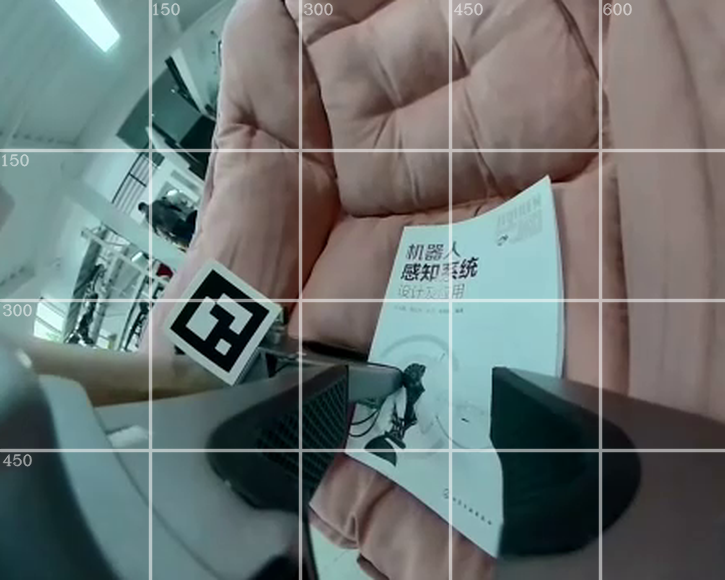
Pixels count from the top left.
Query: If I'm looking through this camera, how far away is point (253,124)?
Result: Maybe 31.5 cm.
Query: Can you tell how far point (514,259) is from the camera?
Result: It's roughly 15.8 cm from the lens.
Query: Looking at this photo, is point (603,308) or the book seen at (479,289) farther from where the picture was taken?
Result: That's the book seen at (479,289).
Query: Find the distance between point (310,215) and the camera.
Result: 33.2 cm.
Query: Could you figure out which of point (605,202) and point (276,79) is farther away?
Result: point (276,79)
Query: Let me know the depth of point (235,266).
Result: Point (235,266) sits about 28.6 cm away.
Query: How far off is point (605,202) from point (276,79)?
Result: Around 43.0 cm.
